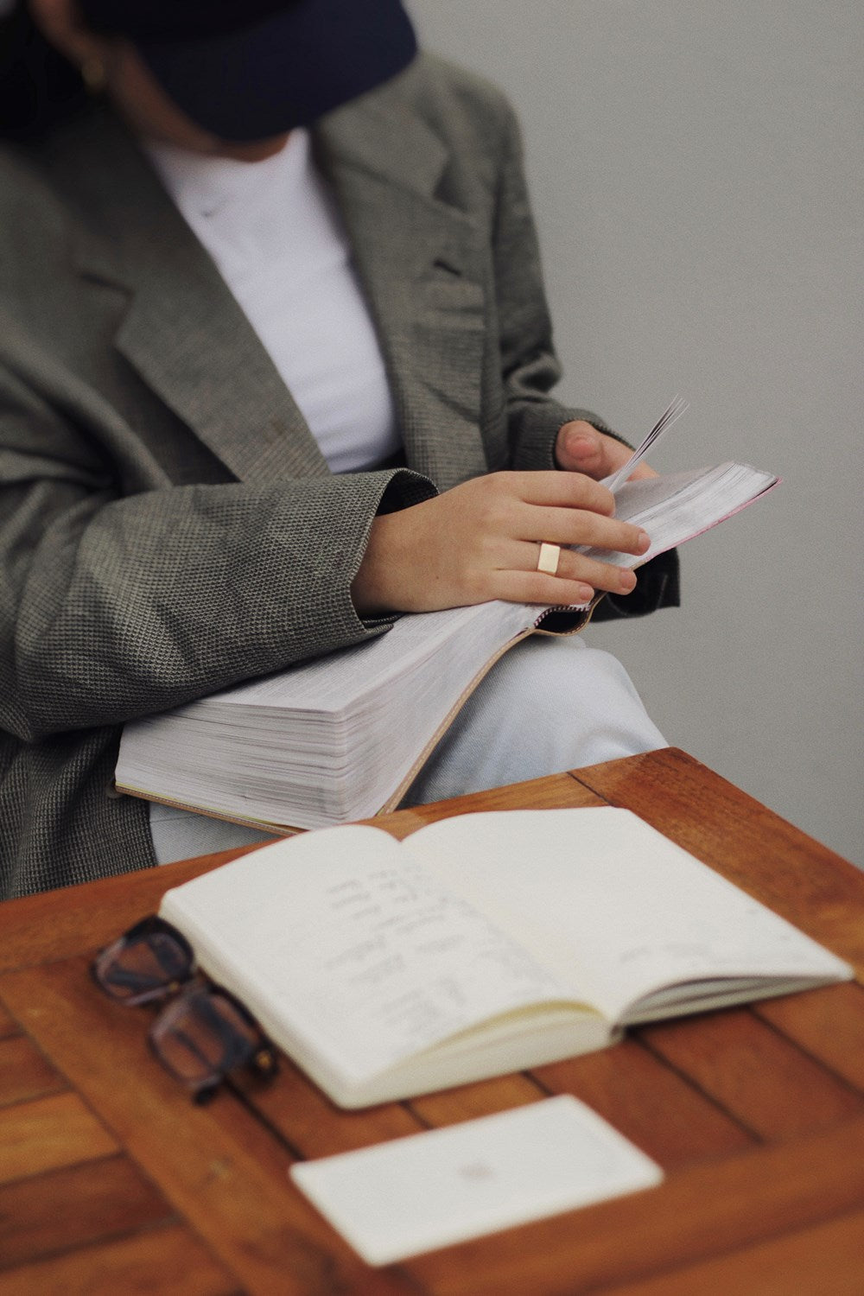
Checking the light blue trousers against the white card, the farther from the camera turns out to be the light blue trousers.
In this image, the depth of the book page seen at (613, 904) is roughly 0.887 meters.
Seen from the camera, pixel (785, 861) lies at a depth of 0.962 meters.
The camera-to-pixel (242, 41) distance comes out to 1.183 meters.
